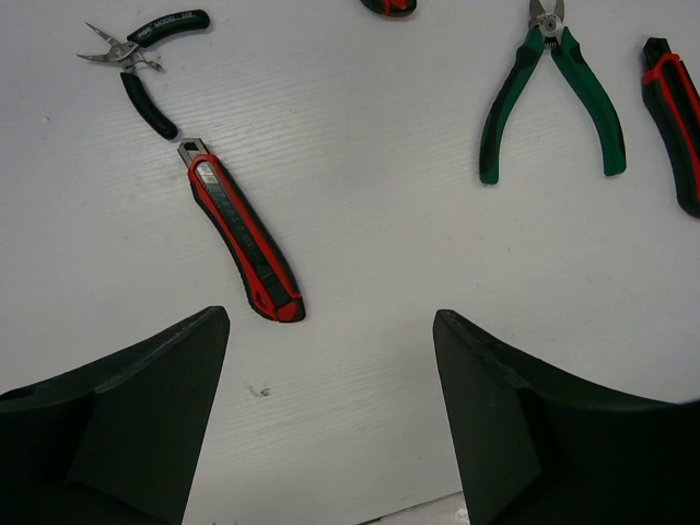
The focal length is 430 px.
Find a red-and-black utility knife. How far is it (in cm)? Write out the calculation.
Position in the image: (273, 292)
Edges: (193, 139), (288, 321)
Span in pixels = √((288 - 193)² + (321 - 139)²) = 205 px
Actual span ≈ 15.4 cm
Depth = focal length × actual span / span in pixels = 430 × 15.4 / 205 = 32.3 cm
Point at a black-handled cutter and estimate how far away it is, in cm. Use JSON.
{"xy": [125, 54], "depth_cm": 31.2}
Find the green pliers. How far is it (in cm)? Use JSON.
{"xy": [548, 33], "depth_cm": 32.3}
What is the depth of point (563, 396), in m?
0.072
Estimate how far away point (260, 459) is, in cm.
35.2
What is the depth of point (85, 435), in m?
0.070
